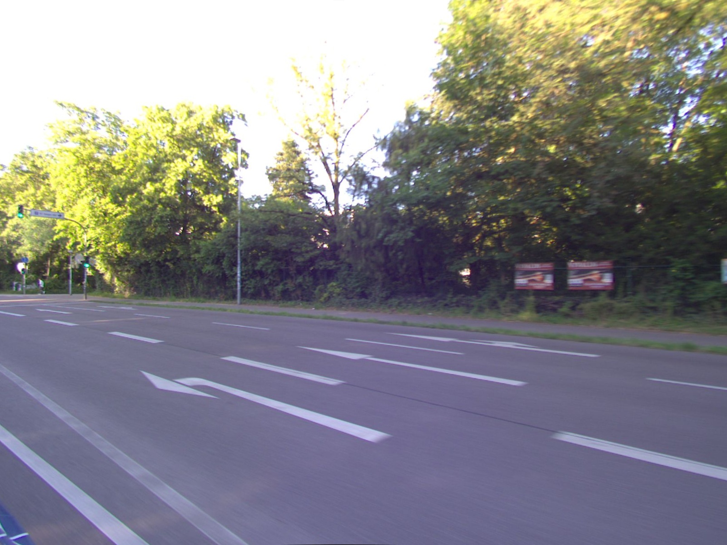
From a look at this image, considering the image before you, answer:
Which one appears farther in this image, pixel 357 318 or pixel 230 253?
pixel 230 253

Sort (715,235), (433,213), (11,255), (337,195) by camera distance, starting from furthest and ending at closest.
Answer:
(11,255) → (337,195) → (433,213) → (715,235)

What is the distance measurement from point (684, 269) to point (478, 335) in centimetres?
626

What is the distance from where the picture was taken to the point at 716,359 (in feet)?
24.6

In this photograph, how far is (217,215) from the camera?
1140 inches

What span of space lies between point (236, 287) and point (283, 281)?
3.04 m

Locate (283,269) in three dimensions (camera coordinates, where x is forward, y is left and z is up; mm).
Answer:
(23905, 4277, 177)

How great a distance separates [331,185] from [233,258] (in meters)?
6.96

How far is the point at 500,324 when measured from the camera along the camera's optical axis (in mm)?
13012

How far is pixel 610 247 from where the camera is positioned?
1468 centimetres

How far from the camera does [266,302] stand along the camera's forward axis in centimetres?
2308

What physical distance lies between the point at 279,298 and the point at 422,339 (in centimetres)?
1401

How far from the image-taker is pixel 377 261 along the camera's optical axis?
1852 cm

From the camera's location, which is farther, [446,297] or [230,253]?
[230,253]

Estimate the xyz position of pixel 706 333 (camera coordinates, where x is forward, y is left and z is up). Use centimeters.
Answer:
(1078, -783, -134)

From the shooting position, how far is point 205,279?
27.7 meters

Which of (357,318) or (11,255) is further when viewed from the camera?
(11,255)

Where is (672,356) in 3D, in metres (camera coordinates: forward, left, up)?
(7.77, -5.10, -1.35)

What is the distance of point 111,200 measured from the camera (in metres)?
33.6

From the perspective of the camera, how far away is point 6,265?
174 ft

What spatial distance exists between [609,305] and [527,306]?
2.40 meters

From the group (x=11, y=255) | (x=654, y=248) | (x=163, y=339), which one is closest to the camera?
(x=163, y=339)

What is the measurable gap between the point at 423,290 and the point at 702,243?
946 centimetres
